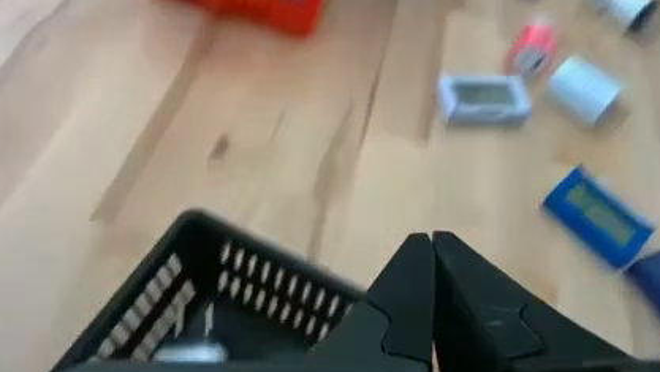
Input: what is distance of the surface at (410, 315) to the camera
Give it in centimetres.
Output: roughly 6.9 centimetres
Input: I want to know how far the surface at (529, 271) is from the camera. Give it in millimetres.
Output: roughly 295 millimetres
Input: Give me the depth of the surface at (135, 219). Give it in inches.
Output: roughly 11.3 inches
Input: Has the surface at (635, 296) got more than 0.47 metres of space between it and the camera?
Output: no
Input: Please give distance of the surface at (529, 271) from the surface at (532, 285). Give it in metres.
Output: roughly 0.009 metres
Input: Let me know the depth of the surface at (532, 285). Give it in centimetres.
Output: roughly 29.0 centimetres
